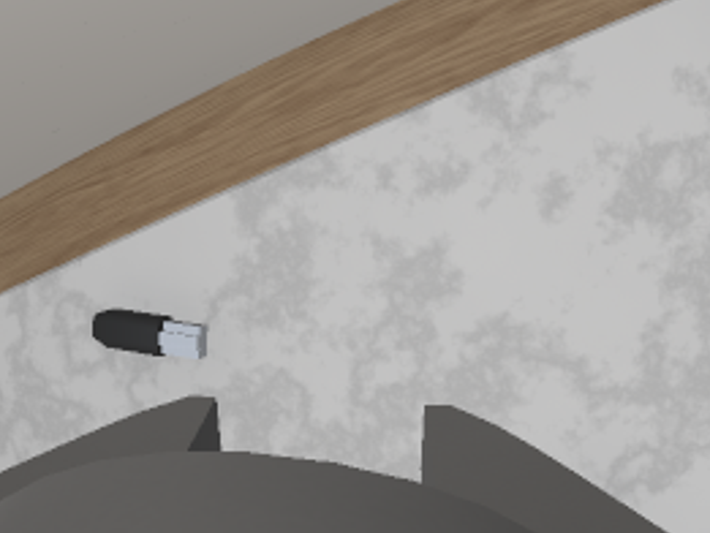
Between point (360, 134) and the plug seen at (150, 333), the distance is 102 mm.
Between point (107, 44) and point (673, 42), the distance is 751 mm.
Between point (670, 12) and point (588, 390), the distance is 132 mm.
